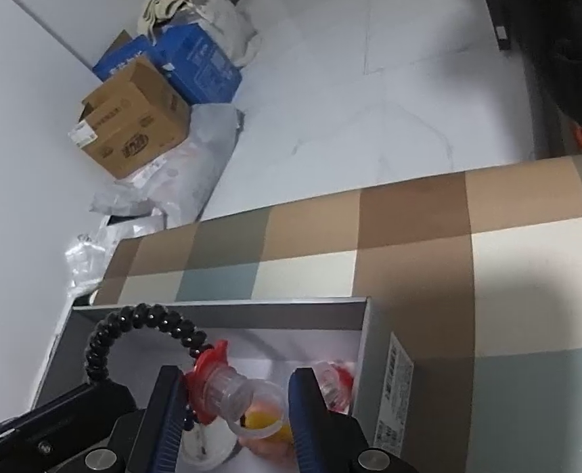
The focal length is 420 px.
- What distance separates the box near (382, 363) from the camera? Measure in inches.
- 5.2in.
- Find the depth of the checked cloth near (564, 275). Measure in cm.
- 15.5cm.
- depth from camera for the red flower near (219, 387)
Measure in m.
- 0.110m.
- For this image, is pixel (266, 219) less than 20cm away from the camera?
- No.
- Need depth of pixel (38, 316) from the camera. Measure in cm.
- 92.0cm.
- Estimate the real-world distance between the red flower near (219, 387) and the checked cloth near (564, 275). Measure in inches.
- 5.9in.
